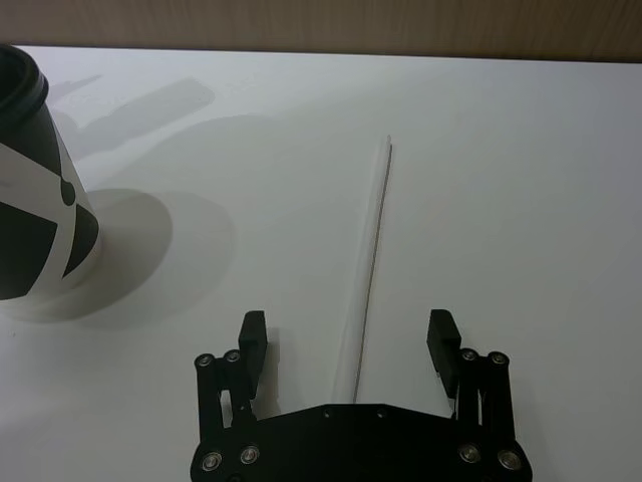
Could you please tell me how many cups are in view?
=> There is one cup in view.
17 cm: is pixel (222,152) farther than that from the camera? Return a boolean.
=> True
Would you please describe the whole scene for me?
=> A black two-fingered gripper is open over a white surface, with a long, thin, pale straw-like object lying in front of it. On the left, partly out of view, stands a black and white patterned cup with a dark top, casting a soft shadow. A brown, wood-like strip runs along the far edge.
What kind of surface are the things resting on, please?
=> A plain white tabletop.
